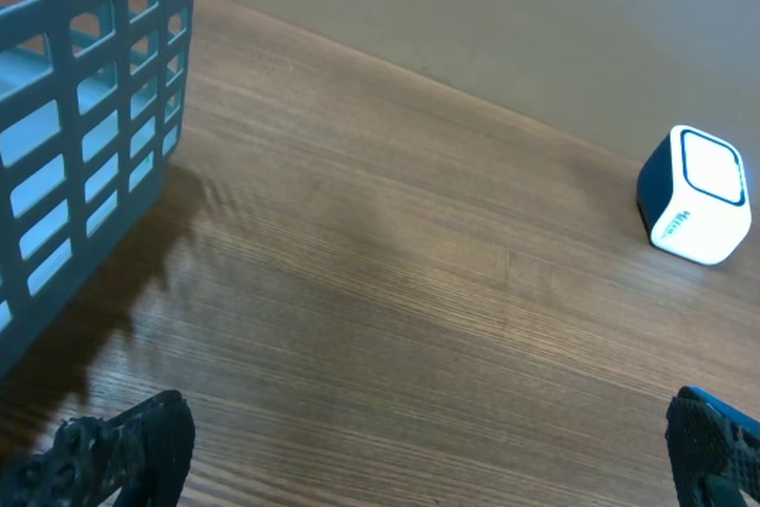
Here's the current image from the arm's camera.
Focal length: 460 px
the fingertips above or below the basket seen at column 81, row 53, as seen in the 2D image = below
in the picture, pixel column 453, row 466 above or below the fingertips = below
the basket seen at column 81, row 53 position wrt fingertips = 12.1 centimetres left, 6.4 centimetres up, 10.1 centimetres forward
